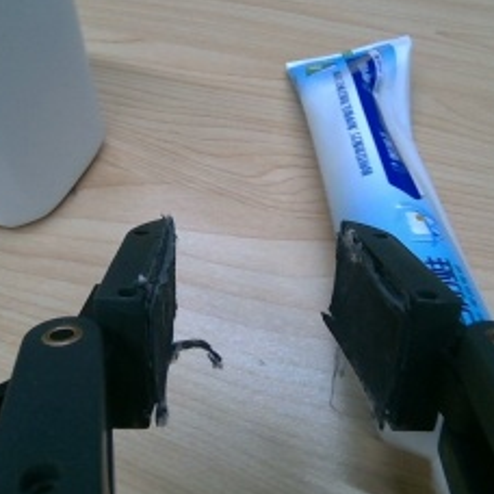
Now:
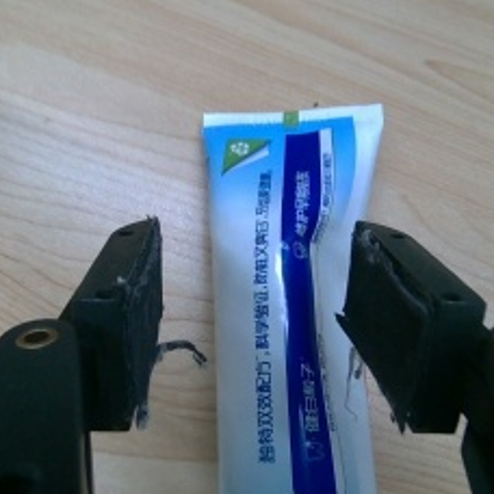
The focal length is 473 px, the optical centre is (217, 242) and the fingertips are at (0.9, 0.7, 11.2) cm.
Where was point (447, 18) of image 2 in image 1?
[447, 10]
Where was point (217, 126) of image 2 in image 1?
[297, 65]
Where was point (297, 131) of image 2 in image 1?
[354, 56]
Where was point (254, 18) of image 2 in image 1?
[311, 19]
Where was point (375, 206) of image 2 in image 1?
[416, 104]
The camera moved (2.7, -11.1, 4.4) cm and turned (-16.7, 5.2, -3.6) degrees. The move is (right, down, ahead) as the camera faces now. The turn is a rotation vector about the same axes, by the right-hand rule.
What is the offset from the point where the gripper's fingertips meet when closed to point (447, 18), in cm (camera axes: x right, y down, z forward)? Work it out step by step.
Match in image 1: (447, 10)
Lens distortion: small
Corrected for the turn = (447, 10) rotated by (16.7, -5.2, 3.6) degrees = (458, -161)
Disparity in y = -161 - 18 = -179 px
Pixels from centre = -161 - 242 = -403 px
Depth = (focal length · move down - pixels from centre · move ahead) / disparity = (473 · (-11.1) - (-403) · 4.4) / (-179) = (-5250.3 - (-1773.2)) / (-179) = -3477.1 / (-179) = 19.4 cm
Right of the camera = (x - centre x) · depth / focal length = (447 - 217) · 19.4 / 473 = 9.4 cm
Down from the camera = (y - centre y) · depth / focal length = (18 - 242) · 19.4 / 473 = -9.2 cm
Offset = (right, down, depth) - fingertips = (9.4, -9.2, 19.4) - (0.9, 0.7, 11.2) = (8.5, -9.9, 8.2) cm
Would the fingertips close on that exact spot? no
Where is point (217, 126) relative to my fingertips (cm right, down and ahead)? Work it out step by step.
Match in image 1: (297, 65)
Lens distortion: small
Corrected for the turn = (297, 65) rotated by (16.7, -5.2, 3.6) degrees = (280, -108)
Disparity in y = -108 - 126 = -234 px
Pixels from centre = -108 - 242 = -350 px
Depth = (focal length · move down - pixels from centre · move ahead) / disparity = (473 · (-11.1) - (-350) · 4.4) / (-234) = (-5250.3 - (-1540)) / (-234) = -3710.3 / (-234) = 15.9 cm
Right of the camera = (x - centre x) · depth / focal length = (217 - 217) · 15.9 / 473 = 0.0 cm
Down from the camera = (y - centre y) · depth / focal length = (126 - 242) · 15.9 / 473 = -3.9 cm
Offset = (right, down, depth) - fingertips = (0.0, -3.9, 15.9) - (0.9, 0.7, 11.2) = (-0.9, -4.6, 4.7) cm
Would the fingertips close on that exact spot? no
